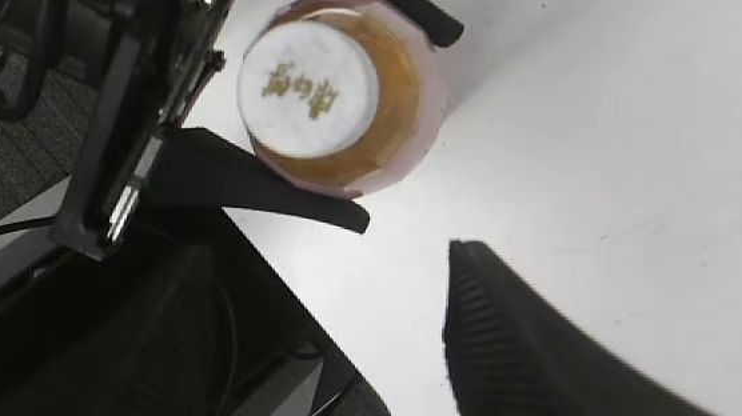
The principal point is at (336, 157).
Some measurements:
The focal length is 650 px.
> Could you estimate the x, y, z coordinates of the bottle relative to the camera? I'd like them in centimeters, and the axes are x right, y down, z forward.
[0.1, -1.4, 13.9]
